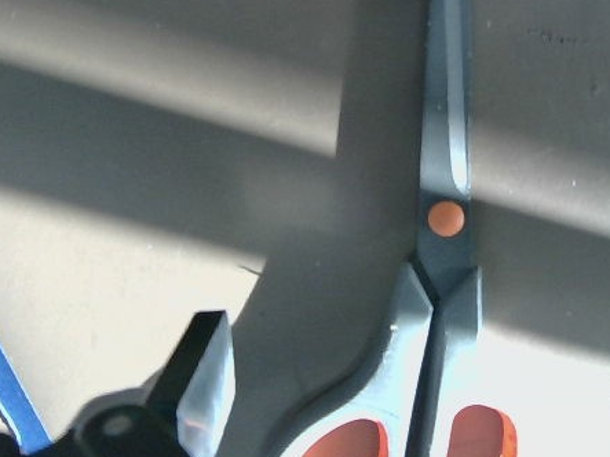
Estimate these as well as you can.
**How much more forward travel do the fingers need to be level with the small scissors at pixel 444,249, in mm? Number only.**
23

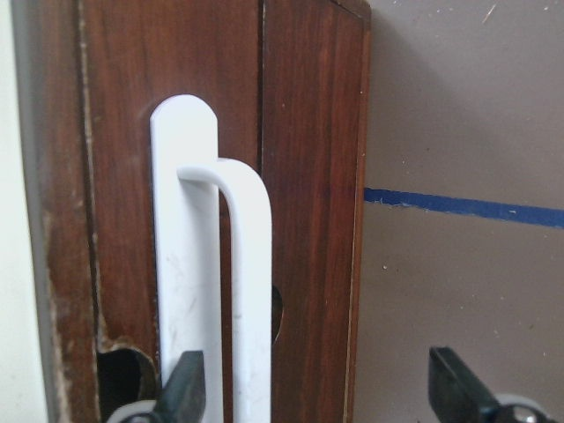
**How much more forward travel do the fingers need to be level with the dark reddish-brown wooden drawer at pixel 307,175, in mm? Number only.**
63

